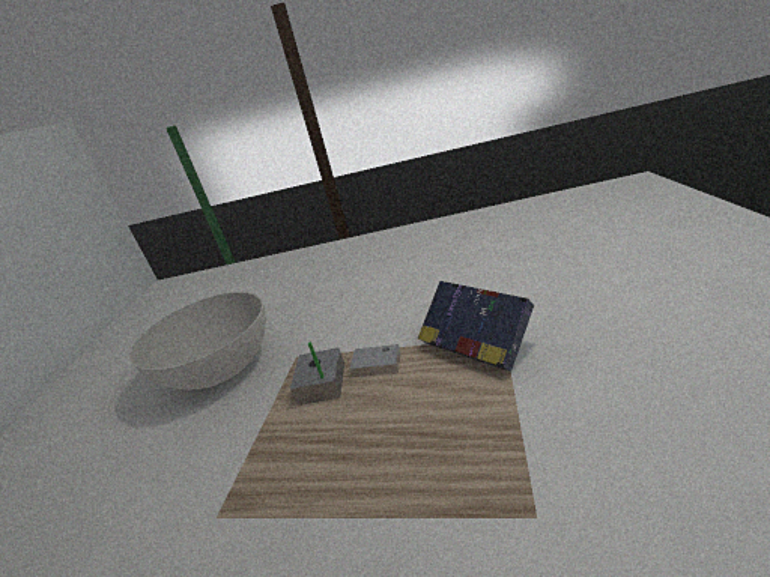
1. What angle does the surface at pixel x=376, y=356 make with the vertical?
89 degrees
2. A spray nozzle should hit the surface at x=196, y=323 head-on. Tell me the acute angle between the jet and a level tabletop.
24 degrees
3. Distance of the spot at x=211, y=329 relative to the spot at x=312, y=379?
27 centimeters
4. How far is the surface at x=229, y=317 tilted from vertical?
29 degrees
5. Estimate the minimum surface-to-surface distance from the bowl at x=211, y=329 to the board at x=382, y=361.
14 centimeters
